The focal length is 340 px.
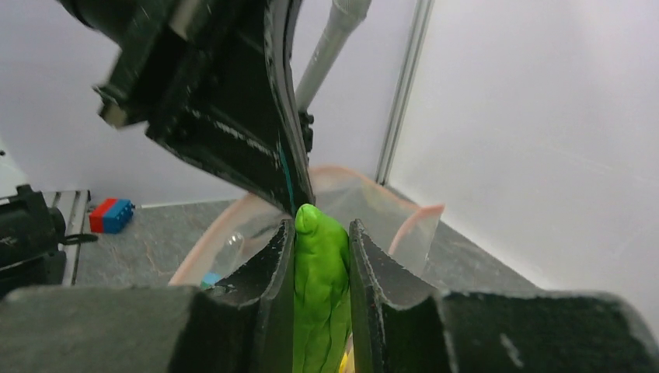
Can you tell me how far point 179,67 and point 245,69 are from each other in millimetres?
28

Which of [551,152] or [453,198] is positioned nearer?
[551,152]

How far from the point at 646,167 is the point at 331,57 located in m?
0.495

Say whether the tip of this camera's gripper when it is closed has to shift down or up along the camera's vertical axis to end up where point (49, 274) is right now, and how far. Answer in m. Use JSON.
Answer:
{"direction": "down", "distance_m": 0.093}

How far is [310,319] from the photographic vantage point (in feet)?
0.375

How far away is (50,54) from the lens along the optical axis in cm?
53.5

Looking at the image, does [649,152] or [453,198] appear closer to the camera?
[649,152]

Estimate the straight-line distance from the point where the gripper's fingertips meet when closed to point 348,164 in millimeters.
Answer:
799

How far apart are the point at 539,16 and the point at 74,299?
77.7 cm

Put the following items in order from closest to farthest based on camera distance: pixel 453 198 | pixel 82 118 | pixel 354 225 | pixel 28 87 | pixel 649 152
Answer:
1. pixel 354 225
2. pixel 649 152
3. pixel 28 87
4. pixel 82 118
5. pixel 453 198

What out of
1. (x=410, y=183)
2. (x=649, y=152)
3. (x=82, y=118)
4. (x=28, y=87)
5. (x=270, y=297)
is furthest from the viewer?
(x=410, y=183)

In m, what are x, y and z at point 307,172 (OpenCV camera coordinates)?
(-0.011, -0.008, 0.179)

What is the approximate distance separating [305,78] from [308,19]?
10.18 inches

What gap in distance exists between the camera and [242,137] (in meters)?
0.165

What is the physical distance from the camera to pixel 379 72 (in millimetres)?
847

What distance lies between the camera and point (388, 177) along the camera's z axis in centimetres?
98.8

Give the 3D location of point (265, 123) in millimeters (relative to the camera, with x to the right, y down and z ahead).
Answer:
(-30, -31, 162)

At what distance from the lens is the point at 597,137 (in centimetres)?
54.6

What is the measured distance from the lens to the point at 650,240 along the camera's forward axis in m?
0.497

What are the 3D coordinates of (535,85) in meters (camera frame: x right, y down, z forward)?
(0.388, -0.190, 0.621)

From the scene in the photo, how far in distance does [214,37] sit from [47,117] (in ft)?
2.010

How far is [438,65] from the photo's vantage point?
807 mm

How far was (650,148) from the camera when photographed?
492 mm

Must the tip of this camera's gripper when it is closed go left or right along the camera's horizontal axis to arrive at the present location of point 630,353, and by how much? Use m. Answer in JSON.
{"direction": "right", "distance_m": 0.029}

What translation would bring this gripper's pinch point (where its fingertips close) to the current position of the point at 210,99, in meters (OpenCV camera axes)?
(-0.053, -0.058, 0.007)

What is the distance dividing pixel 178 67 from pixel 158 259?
0.441 meters

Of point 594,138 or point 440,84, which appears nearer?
point 594,138
